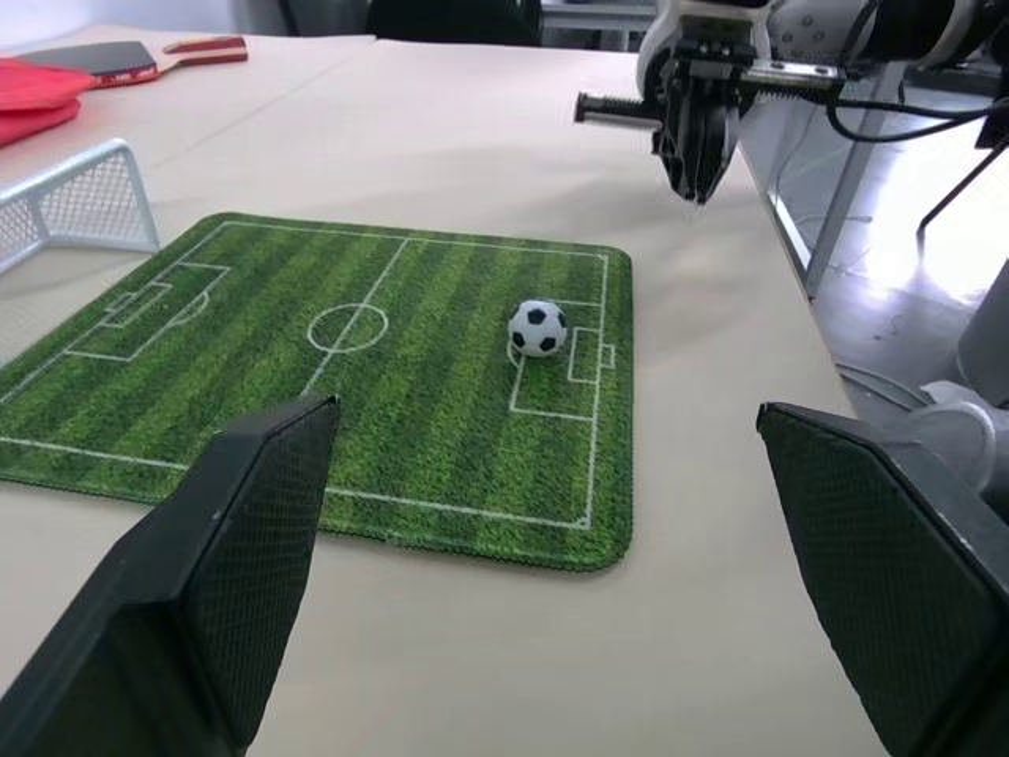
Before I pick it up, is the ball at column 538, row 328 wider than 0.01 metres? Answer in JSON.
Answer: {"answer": true}
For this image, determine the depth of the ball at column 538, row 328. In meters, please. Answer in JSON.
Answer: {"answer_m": 0.24}
